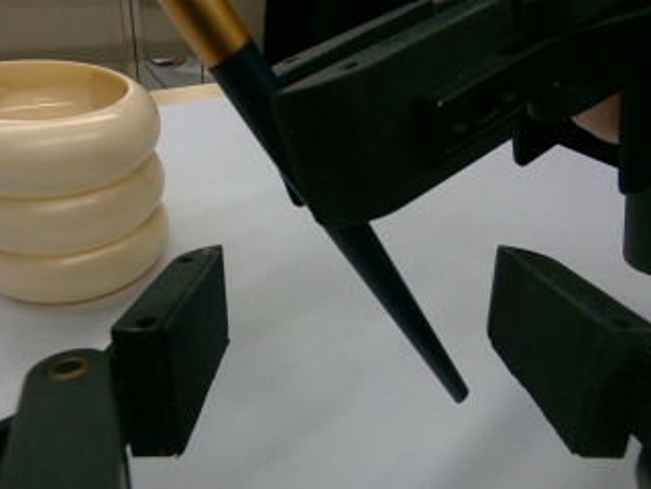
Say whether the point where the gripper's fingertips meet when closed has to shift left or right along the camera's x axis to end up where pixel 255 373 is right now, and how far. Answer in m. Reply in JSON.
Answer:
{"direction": "left", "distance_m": 0.045}

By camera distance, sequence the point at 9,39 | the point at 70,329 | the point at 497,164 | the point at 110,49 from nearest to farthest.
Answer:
the point at 70,329 → the point at 497,164 → the point at 9,39 → the point at 110,49

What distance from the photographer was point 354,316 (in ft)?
0.870

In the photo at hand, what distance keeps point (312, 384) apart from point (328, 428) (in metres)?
0.026

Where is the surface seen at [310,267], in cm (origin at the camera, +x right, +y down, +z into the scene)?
(-1.0, 1.6, 30.1)

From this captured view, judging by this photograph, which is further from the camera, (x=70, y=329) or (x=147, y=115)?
(x=70, y=329)

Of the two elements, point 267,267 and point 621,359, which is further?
point 267,267

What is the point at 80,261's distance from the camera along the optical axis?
199 mm

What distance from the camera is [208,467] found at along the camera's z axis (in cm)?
18.4

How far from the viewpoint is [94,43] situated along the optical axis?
141.9cm

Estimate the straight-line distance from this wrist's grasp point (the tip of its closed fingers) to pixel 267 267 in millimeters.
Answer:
190

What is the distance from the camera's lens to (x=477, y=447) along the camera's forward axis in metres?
0.202

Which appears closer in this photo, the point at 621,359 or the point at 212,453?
the point at 621,359

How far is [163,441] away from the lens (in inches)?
3.63

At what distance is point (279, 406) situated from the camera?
211 mm

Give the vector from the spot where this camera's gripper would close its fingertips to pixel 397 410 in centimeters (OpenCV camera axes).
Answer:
(2.6, 7.3, 10.1)

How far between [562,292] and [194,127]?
0.462 metres

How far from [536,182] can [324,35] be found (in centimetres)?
114.5

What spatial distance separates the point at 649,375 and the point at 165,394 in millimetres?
96

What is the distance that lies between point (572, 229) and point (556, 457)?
22.4 centimetres

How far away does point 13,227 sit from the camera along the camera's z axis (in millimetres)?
183

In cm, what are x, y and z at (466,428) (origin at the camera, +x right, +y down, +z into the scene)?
(6.7, 8.8, 20.9)

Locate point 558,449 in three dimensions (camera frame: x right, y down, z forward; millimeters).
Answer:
(109, 95, 205)

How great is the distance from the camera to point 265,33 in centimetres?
141.2

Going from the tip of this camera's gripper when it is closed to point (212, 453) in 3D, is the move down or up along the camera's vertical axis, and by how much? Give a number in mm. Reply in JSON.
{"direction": "down", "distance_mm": 82}

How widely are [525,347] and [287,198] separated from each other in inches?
11.20

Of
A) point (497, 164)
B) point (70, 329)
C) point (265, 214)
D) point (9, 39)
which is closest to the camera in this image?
point (70, 329)
